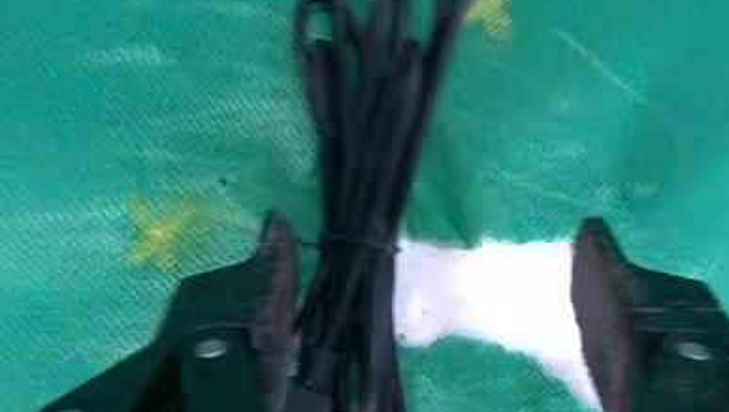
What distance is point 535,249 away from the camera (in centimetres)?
19.1

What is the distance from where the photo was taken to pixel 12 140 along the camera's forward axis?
0.163 metres

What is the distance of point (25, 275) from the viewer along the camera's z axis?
16.3 centimetres

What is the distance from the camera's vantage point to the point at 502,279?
0.189m

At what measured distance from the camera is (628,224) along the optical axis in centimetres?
19.9

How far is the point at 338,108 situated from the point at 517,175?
46mm

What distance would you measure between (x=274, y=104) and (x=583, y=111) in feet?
0.243

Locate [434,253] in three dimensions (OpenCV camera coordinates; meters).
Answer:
(0.016, 0.011, 0.185)

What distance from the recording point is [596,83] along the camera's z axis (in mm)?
195

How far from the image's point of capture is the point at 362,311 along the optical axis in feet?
0.565

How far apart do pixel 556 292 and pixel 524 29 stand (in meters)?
0.062

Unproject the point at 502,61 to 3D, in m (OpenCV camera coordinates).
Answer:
(0.032, -0.033, 0.189)

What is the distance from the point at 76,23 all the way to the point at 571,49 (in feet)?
0.361

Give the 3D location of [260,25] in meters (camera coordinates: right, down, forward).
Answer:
(-0.022, -0.038, 0.174)

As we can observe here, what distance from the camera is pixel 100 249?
166mm

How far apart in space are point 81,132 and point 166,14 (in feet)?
0.098

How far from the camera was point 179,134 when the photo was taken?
0.169m

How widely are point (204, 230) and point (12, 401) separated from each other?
5.0 cm
